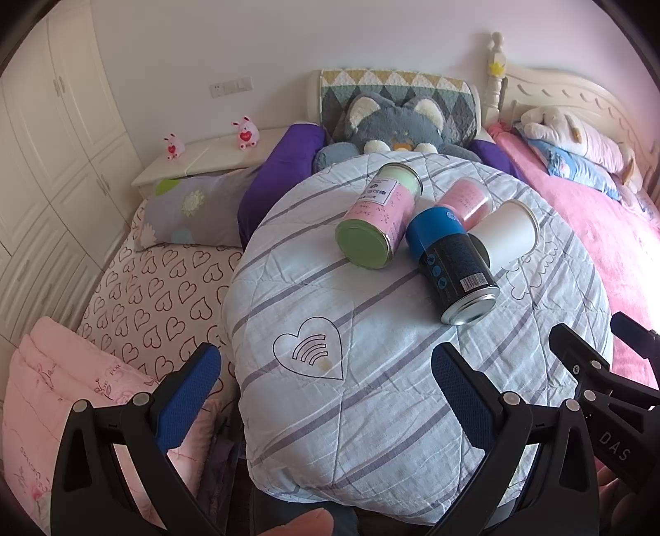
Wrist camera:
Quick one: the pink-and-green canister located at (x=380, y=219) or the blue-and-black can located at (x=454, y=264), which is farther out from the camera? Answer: pink-and-green canister
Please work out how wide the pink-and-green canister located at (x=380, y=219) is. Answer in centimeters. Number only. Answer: 6.0
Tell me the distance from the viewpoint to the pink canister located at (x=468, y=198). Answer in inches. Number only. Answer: 10.5
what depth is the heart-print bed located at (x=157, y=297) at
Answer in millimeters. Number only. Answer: 828
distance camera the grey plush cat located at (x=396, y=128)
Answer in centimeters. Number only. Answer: 78.9
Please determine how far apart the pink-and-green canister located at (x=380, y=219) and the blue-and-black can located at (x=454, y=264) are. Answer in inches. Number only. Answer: 3.3
